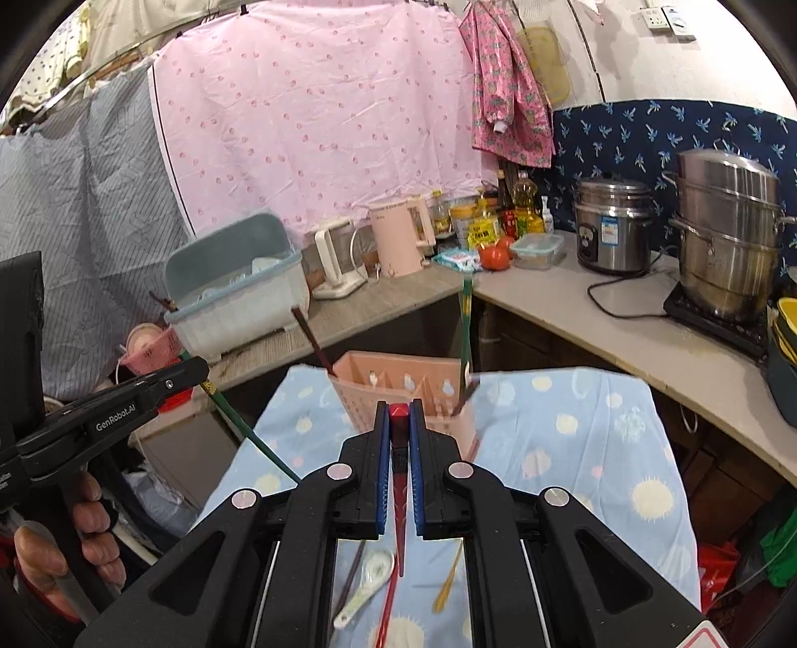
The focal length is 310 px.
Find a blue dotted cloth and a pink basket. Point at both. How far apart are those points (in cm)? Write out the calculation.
Blue dotted cloth: pixel (579, 430), depth ≈ 37.2 cm
Pink basket: pixel (399, 381), depth ≈ 43.2 cm
Gap in the image plane ≈ 26.5 cm
Depth gap = 43.2 - 37.2 = 6.0 cm
Total distance = sqrt(gap in the image plane^2 + depth gap^2) = sqrt(26.5^2 + 6.0^2) = 27.2 cm
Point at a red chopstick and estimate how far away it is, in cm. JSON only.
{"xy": [394, 576], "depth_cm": 27.4}
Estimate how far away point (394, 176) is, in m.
0.994
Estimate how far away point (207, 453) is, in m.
0.732
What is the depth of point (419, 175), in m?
1.035
